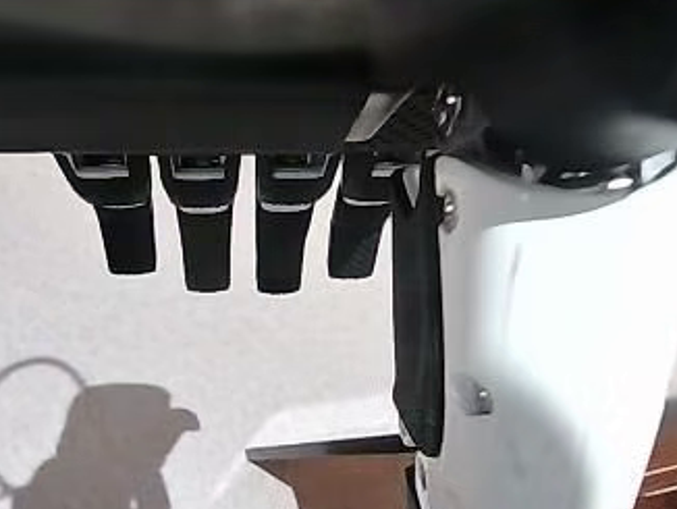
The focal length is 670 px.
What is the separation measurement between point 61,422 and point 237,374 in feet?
0.53

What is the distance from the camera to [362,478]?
1.974ft

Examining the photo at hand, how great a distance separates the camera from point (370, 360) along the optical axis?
0.66m

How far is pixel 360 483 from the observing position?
60.0cm

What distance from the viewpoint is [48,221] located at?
60.9cm

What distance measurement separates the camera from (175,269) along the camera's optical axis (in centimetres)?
63.2

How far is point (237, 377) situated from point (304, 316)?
9.3 cm

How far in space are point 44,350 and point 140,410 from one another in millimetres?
98

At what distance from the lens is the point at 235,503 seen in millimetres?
552

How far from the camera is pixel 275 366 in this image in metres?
0.62

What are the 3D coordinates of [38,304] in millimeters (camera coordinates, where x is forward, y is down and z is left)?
(569, 43, 266)

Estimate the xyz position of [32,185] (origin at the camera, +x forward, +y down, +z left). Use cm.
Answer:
(61.9, -6.6, 29.0)

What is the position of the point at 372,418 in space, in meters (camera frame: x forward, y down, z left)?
(0.634, 0.156, -0.032)

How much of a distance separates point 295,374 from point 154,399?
0.14m

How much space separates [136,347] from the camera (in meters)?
0.58

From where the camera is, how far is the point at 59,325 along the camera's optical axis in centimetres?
56.8
